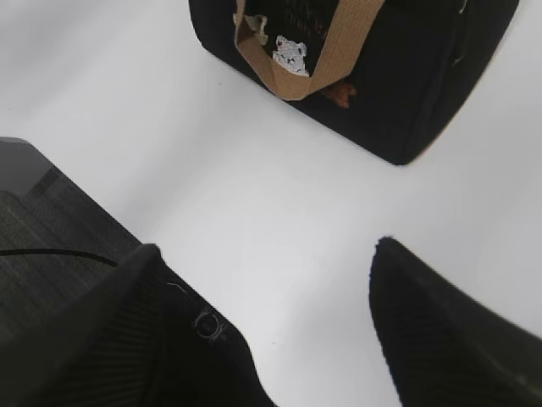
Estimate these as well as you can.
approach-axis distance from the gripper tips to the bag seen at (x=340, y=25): 21 cm
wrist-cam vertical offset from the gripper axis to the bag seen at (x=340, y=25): 6 cm up
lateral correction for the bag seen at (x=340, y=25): right
